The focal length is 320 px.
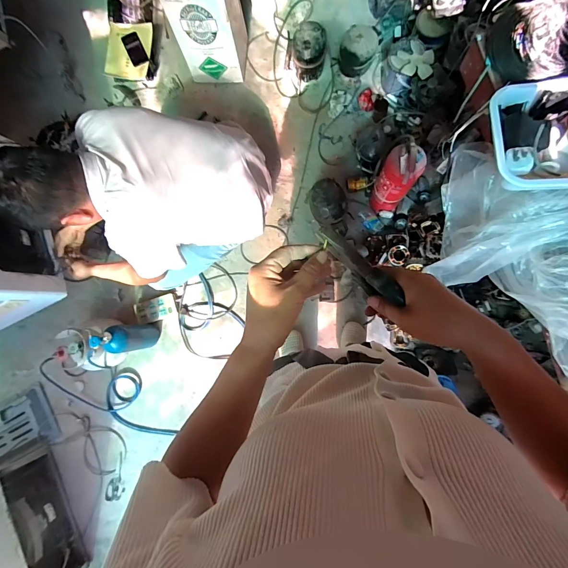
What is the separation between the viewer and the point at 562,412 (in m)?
0.307

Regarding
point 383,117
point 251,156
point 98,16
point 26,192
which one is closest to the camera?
point 26,192

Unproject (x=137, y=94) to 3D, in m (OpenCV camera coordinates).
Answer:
(-0.696, -0.901, 1.513)

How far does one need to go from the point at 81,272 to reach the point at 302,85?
1.236 m

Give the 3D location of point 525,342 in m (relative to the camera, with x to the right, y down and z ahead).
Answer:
(0.949, 0.231, 1.251)

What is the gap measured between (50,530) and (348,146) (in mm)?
1953

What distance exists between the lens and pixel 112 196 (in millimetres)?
757

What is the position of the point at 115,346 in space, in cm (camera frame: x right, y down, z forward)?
(-62.2, 23.2, 117.9)

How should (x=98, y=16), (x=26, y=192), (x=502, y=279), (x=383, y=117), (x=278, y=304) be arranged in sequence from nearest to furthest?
(x=278, y=304), (x=26, y=192), (x=502, y=279), (x=383, y=117), (x=98, y=16)

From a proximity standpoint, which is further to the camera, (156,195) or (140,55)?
(140,55)

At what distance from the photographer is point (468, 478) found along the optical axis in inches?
8.86

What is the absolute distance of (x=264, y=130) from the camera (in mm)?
1503

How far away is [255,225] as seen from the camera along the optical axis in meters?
1.104

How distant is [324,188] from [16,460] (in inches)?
65.96

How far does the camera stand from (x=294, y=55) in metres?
1.356

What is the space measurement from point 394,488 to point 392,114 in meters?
1.593

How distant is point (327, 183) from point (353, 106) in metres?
0.472

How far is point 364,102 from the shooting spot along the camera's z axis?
142.8 cm

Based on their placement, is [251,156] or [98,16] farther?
[98,16]

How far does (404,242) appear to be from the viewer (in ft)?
4.265

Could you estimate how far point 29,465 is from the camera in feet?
4.374

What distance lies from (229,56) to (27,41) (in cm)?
84.3

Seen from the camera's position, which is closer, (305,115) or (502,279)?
(502,279)
